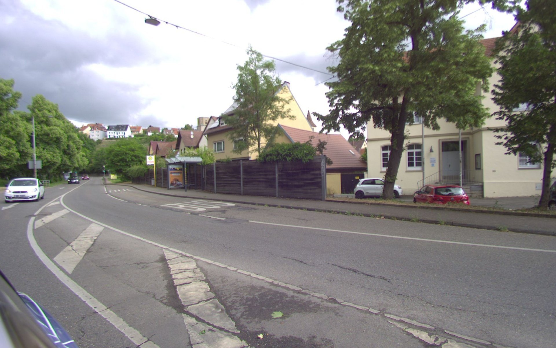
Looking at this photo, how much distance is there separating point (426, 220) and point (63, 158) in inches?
2681

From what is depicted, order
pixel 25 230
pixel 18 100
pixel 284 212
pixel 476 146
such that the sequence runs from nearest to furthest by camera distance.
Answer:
pixel 25 230
pixel 284 212
pixel 476 146
pixel 18 100

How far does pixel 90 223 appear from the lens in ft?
31.5

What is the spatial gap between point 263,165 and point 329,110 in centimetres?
466

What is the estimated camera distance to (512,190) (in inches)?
748

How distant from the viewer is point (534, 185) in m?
18.6

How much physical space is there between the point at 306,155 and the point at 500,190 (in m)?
14.7

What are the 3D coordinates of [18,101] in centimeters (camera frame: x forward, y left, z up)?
(3542, 3130, 849)

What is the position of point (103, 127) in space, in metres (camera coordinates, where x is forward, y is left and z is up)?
(35.40, 20.81, 5.45)

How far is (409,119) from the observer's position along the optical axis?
1459 cm

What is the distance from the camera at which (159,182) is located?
3088 centimetres

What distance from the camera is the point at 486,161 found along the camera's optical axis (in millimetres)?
19590

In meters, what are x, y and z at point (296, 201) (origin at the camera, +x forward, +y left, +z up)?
(13.71, -1.08, -1.31)

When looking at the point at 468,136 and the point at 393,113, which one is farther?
the point at 468,136

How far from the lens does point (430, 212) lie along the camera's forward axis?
30.9 feet

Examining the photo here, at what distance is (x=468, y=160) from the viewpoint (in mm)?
21948

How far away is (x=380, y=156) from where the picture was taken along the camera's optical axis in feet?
80.4

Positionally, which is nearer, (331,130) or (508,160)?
(331,130)

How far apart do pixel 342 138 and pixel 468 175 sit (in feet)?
60.6

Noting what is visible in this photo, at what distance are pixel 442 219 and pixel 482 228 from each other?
3.36ft

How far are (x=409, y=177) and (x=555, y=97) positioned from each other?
49.6ft

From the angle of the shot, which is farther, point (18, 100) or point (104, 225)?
point (18, 100)

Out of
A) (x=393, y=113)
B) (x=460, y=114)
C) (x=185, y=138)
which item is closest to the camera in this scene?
(x=460, y=114)
